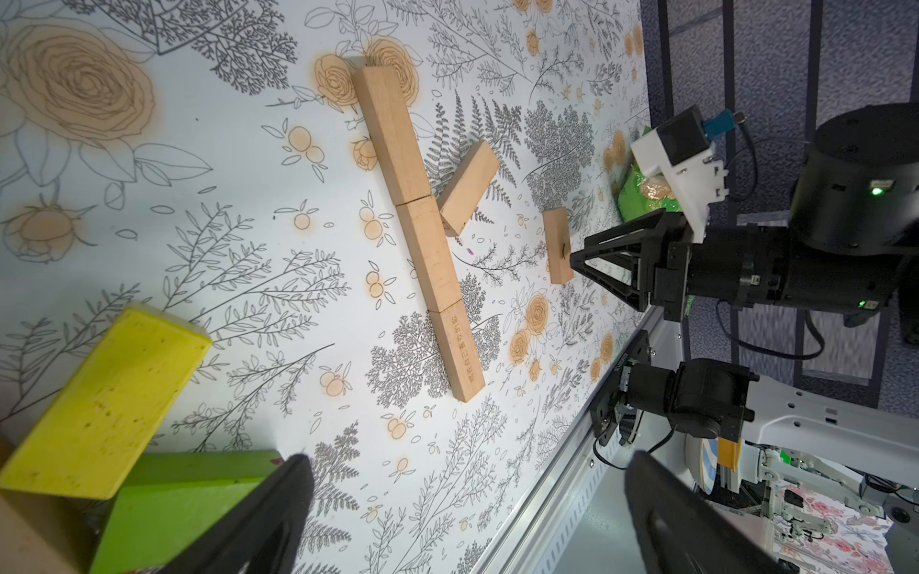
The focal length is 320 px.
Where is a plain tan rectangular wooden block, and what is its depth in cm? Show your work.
Pixel: (461, 196)
Edges: (451, 178), (481, 197)
Apparent size = sqrt((481 - 451)^2 + (197 - 178)^2) = 36 px
Real size ≈ 2.7 cm
Depth = focal length * real size / apparent size = 320 * 2.7 / 36 = 24.0 cm
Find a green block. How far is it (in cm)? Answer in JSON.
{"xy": [180, 489], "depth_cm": 12.7}
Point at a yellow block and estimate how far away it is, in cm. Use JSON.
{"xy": [81, 449], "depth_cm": 10.9}
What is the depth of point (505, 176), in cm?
29.5
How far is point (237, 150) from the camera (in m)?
0.159
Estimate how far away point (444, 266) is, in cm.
23.3
